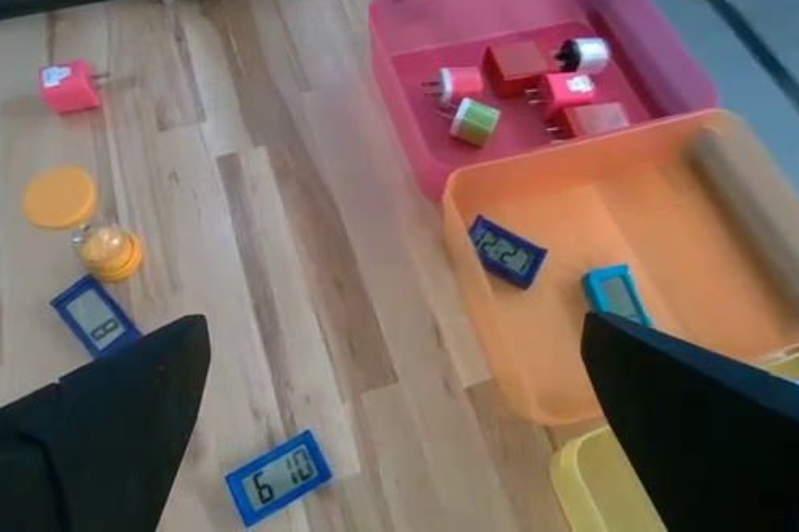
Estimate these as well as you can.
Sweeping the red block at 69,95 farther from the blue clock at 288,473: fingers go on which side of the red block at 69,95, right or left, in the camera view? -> right
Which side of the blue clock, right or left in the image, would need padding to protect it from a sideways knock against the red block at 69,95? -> left
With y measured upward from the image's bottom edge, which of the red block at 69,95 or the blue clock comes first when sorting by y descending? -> the red block
